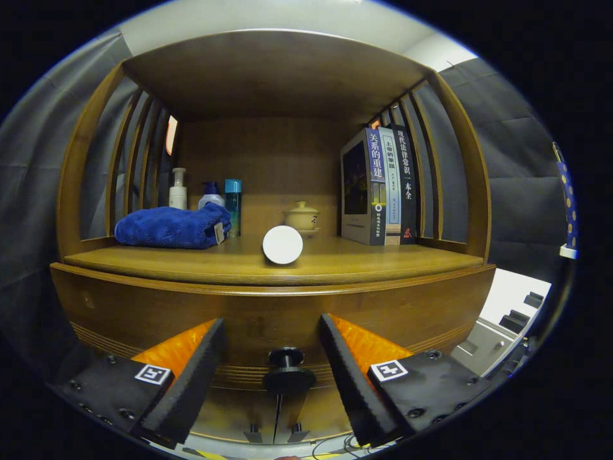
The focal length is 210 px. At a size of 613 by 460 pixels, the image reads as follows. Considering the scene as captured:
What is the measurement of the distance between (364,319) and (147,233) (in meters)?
0.32

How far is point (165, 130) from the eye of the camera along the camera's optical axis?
392 mm

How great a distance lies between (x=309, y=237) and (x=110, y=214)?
0.42 m

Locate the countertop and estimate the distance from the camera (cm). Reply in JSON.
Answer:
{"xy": [370, 259], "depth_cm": 25.2}

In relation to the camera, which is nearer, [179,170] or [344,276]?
[344,276]

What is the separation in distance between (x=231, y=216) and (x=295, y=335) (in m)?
0.39

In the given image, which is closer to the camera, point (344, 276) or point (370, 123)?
point (344, 276)

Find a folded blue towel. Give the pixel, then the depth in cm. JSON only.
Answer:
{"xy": [173, 227], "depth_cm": 26.1}

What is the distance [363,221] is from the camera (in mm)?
411

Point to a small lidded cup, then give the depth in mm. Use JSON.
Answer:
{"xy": [301, 216], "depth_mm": 465}

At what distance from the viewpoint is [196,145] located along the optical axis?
507 millimetres

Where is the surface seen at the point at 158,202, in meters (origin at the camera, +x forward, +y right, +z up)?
(0.411, -0.353, 0.083)

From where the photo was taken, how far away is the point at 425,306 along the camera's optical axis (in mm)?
175

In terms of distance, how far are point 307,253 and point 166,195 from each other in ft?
1.38

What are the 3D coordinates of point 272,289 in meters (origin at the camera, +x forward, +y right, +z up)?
(0.155, -0.025, -0.053)

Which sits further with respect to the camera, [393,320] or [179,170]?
[179,170]

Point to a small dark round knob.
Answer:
(287, 358)

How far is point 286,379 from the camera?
104 mm

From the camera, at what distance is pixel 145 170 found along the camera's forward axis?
327mm

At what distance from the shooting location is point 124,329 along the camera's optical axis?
12.1 cm

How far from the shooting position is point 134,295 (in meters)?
0.12
